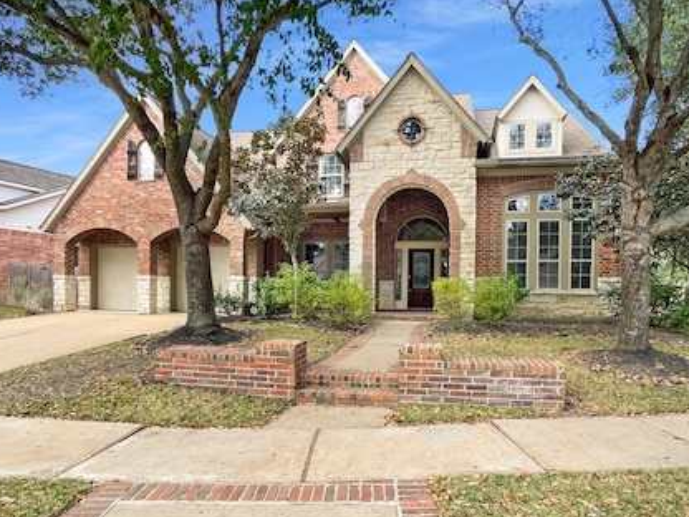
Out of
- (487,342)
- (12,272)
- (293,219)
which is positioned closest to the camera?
(487,342)

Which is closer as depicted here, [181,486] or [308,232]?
[181,486]

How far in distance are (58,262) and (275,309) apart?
926 cm

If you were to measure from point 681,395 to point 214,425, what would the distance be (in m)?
5.68

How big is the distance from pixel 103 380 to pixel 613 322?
38.7ft

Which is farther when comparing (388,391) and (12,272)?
(12,272)

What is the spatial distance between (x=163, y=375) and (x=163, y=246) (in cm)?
1187

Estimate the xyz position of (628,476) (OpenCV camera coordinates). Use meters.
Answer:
(2.23, 1.72, 3.55)

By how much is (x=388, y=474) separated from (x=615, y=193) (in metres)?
10.7

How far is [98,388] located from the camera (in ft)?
20.5

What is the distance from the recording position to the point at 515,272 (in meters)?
14.0

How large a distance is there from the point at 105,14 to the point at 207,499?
16.4 ft

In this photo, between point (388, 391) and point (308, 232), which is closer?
point (388, 391)

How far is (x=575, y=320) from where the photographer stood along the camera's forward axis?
12720mm

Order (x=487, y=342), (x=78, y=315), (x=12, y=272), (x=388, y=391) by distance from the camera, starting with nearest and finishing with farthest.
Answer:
(x=388, y=391)
(x=487, y=342)
(x=78, y=315)
(x=12, y=272)

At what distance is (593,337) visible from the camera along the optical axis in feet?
32.6

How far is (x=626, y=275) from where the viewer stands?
7738 millimetres

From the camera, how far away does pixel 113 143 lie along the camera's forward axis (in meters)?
17.4

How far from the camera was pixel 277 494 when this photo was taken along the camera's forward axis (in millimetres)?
3396

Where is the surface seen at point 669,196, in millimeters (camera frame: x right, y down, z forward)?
(8289, -1549, 11888)

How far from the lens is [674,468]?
369 cm

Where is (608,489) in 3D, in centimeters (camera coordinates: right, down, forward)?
(194, 170, 332)

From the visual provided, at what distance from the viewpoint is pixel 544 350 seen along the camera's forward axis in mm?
8372
